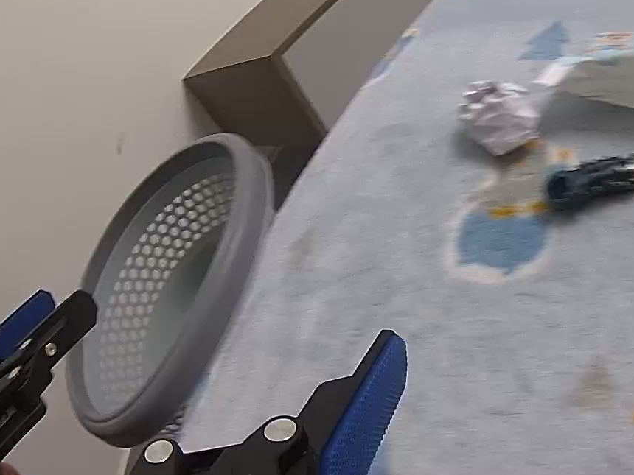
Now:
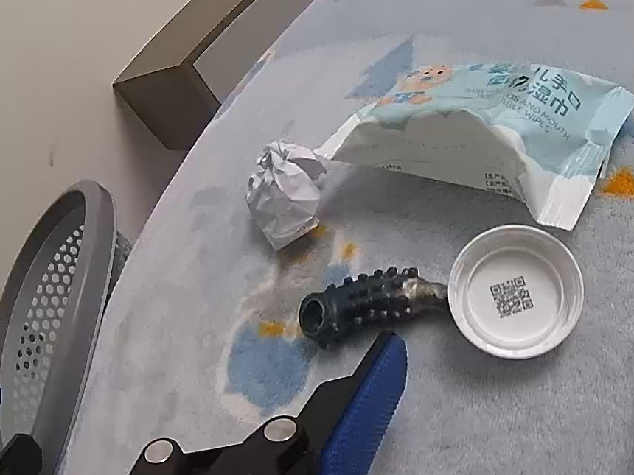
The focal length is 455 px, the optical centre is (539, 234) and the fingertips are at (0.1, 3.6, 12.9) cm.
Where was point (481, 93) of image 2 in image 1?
out of view
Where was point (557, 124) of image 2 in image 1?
out of view
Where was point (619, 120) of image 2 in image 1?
out of view
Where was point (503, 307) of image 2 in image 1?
out of view
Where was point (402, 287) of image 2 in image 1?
[626, 166]
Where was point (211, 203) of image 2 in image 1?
[399, 135]
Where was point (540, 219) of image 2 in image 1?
out of view
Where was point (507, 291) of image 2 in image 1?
out of view
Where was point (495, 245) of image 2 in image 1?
out of view
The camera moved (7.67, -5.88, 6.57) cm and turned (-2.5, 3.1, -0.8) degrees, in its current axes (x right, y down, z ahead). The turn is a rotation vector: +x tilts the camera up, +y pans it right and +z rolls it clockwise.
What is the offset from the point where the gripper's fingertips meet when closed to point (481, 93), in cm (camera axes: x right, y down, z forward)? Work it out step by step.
In image 1: out of view, so can't triangulate
Estimated depth ≈ 14.9 cm
Right of the camera ≈ -2.0 cm
Down from the camera ≈ -4.8 cm
Offset = (right, down, depth) - fingertips = (-2.0, -4.8, 14.9) - (0.1, 3.6, 12.9) = (-2.1, -8.4, 2.0) cm
Between the fingers? no
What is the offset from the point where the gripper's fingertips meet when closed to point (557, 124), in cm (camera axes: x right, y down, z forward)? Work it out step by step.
In image 1: out of view, so can't triangulate
Estimated depth ≈ 14.9 cm
Right of the camera = (x - centre x) × depth / focal length = (557 - 539) × 14.9 / 455 = 0.6 cm
Down from the camera = (y - centre y) × depth / focal length = (124 - 234) × 14.9 / 455 = -3.6 cm
Offset = (right, down, depth) - fingertips = (0.6, -3.6, 14.9) - (0.1, 3.6, 12.9) = (0.5, -7.2, 2.0) cm
Between the fingers? no
